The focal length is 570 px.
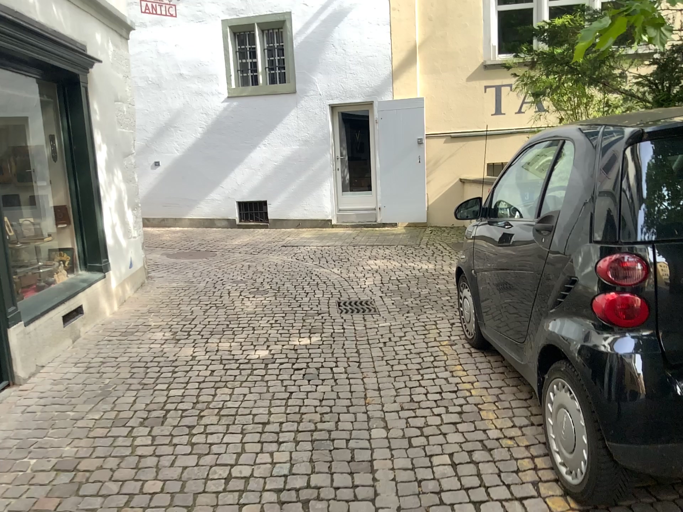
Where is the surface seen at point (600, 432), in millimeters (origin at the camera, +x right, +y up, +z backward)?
(935, -622, -2002)

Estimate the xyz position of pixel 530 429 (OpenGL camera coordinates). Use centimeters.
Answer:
(101, -90, -293)

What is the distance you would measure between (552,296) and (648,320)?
67 centimetres

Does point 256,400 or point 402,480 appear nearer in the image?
point 402,480

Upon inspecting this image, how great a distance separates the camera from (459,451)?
2.77 metres

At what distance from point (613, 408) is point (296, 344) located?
287 cm

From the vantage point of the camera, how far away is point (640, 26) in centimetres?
309

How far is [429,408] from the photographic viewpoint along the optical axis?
3270 millimetres

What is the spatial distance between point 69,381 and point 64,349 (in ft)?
2.16

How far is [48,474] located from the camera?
2.63 meters

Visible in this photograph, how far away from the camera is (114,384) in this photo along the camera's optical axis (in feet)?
12.1

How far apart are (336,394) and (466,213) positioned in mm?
1399

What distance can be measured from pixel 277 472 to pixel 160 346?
7.07ft

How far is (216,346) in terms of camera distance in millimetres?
4480

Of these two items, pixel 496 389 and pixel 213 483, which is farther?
pixel 496 389

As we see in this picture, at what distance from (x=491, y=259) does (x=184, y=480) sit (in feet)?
6.58

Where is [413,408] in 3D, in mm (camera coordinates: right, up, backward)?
(451, -880, -3281)

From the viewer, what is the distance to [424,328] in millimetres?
4852

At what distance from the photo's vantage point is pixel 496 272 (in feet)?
10.6

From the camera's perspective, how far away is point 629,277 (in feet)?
6.54
